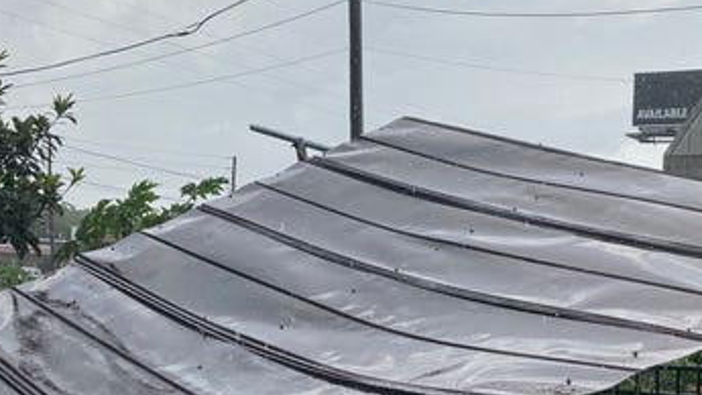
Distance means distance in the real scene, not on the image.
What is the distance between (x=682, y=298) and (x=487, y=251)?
31.2 inches

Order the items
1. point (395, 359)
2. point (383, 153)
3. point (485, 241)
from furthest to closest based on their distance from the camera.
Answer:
point (383, 153)
point (485, 241)
point (395, 359)

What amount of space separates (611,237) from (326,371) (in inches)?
48.9

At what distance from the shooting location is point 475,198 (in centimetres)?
424

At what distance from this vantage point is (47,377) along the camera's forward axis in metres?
3.20

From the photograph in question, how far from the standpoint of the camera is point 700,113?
17.8 metres

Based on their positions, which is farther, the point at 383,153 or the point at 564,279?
the point at 383,153

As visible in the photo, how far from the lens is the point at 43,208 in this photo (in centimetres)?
858

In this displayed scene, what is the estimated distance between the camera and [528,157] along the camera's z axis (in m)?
4.69

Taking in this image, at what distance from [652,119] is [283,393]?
5115 cm

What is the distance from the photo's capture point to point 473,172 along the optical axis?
15.0 ft

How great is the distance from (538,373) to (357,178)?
1.97 metres

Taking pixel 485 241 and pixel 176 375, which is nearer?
pixel 176 375

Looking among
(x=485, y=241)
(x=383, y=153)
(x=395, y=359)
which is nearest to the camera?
(x=395, y=359)

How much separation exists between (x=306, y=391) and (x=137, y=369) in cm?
58

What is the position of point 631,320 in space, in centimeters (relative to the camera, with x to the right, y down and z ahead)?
(80, 35, 302)

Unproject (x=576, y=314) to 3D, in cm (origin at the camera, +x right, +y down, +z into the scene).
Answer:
(66, 34, 312)

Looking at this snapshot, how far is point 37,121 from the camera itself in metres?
8.46

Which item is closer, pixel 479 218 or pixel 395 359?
pixel 395 359

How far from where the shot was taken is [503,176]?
4503 millimetres

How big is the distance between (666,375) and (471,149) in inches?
272

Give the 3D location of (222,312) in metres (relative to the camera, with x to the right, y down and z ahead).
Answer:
(-0.42, 0.38, 3.58)

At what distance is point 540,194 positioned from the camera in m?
4.23
